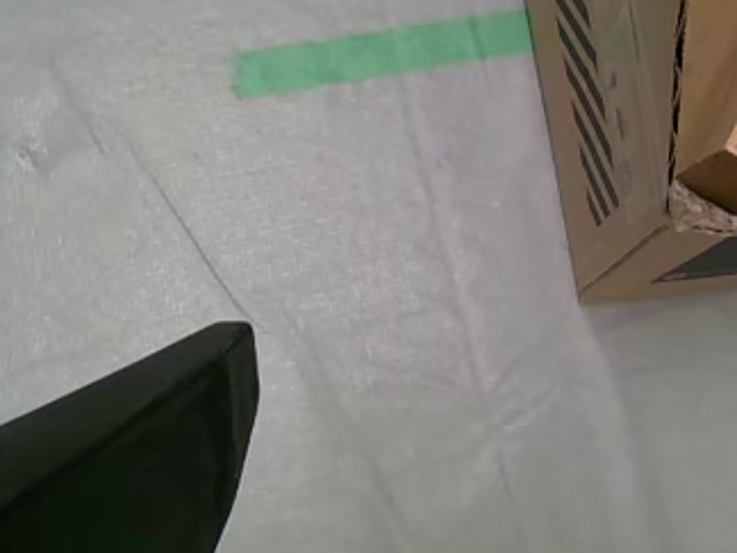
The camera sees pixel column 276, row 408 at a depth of 30.8 centimetres.
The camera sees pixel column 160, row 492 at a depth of 8.8 centimetres.
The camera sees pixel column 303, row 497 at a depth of 30.1 centimetres.
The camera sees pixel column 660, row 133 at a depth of 18.9 centimetres.
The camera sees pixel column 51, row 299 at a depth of 31.6 centimetres.
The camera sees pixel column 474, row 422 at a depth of 30.6 centimetres.
